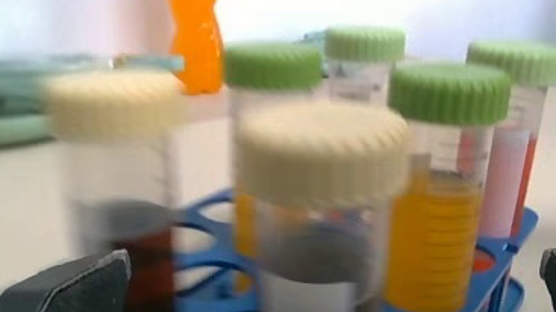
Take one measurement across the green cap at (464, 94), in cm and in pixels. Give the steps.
Physical size ≈ 3.5 cm
Endpoints: (389, 86), (508, 100)
Size in the image = √((508 - 389)² + (100 - 86)²) = 120 px
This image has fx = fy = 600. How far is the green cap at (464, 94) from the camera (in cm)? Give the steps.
Distance = focal length × physical size / size in the image = 600 × 3.5 / 120 = 17.5 cm
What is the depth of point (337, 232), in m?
0.122
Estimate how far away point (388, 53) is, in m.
0.249
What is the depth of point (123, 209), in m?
0.158
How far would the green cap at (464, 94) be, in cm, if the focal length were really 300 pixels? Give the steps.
Distance = focal length × physical size / size in the image = 300 × 3.5 / 120 = 8.8 cm
